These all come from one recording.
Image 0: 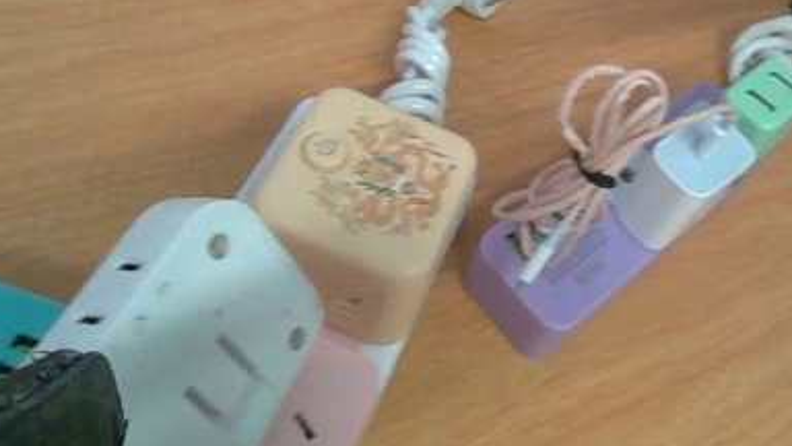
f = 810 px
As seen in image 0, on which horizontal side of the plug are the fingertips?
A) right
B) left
B
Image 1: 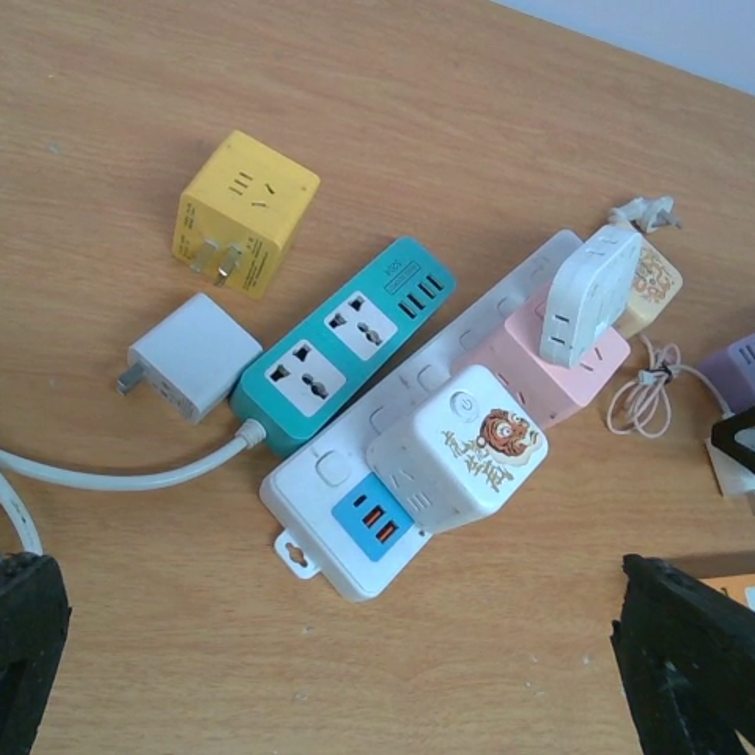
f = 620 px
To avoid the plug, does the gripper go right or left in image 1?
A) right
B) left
A
